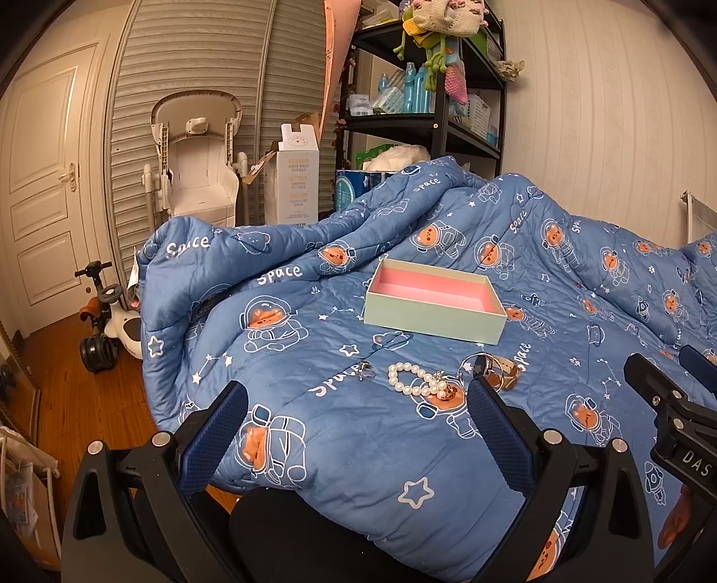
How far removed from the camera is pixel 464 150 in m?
1.208

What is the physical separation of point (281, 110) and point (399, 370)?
1707 mm

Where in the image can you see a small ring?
[365, 370]

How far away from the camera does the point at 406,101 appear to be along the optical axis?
0.820 meters

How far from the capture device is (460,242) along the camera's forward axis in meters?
0.535

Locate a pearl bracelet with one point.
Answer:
(410, 377)

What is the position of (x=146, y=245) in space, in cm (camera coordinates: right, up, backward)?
(-35.5, 9.6, -35.4)

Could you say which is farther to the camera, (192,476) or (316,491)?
(316,491)

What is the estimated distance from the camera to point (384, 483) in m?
0.176

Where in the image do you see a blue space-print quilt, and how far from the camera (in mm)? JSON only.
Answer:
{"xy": [359, 431], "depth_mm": 217}

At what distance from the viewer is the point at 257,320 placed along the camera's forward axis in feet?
1.141

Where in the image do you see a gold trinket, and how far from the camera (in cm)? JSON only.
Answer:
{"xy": [442, 388], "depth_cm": 26.5}

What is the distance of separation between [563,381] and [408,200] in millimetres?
464

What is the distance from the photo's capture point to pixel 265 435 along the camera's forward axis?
22.1 centimetres

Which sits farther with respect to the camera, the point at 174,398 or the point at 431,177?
the point at 431,177

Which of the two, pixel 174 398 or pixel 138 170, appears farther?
pixel 138 170

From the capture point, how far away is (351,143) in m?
1.875

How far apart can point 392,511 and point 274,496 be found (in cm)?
11.9

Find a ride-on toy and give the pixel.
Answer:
(108,328)

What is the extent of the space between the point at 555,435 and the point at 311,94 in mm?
2005

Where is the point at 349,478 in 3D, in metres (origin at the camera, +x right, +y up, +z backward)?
(-0.007, -0.135, -0.180)

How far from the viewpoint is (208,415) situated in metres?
0.079

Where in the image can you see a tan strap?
(492, 376)
